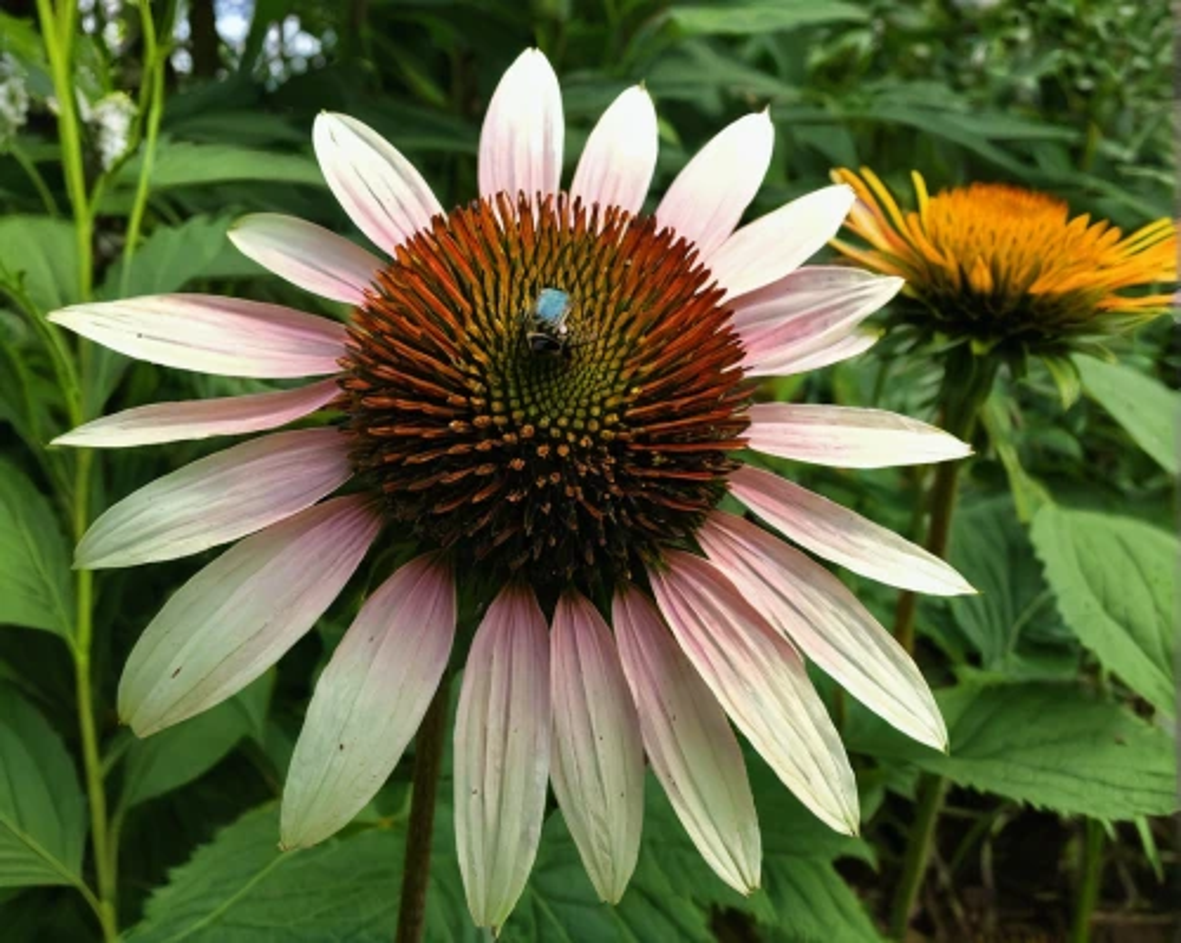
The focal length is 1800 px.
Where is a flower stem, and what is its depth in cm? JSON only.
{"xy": [943, 502], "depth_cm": 35.0}
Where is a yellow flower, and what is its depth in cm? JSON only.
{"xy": [1009, 263], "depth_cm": 33.9}
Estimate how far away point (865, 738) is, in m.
0.358
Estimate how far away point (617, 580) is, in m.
0.271
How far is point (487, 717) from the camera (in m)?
0.258
